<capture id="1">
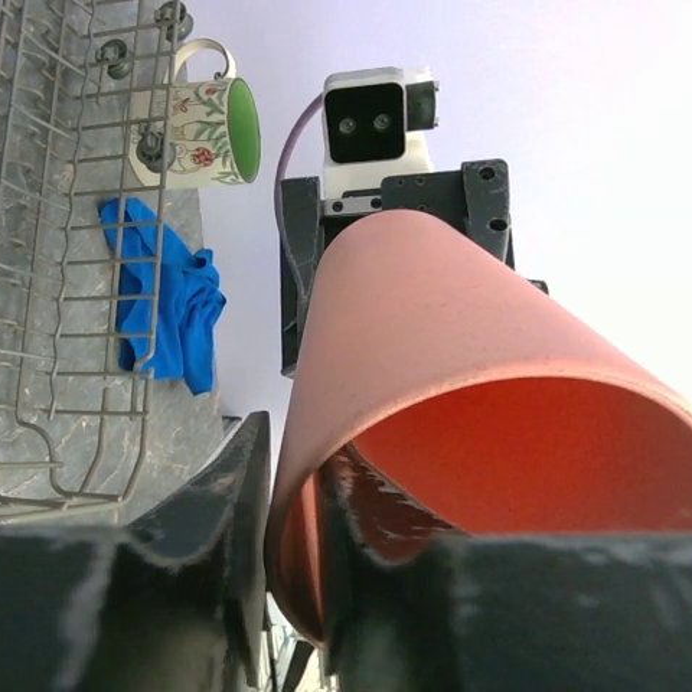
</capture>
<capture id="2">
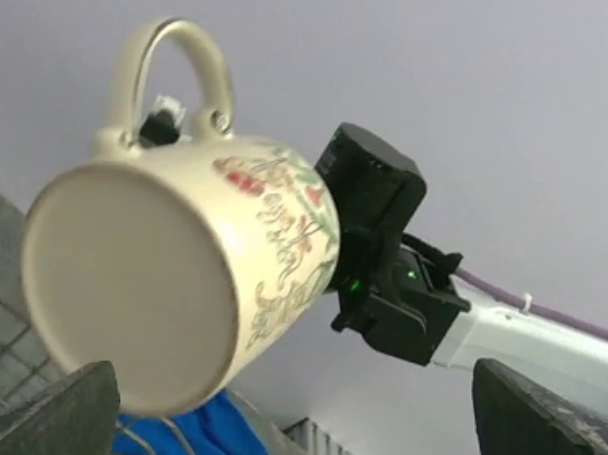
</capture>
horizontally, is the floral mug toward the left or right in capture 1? left
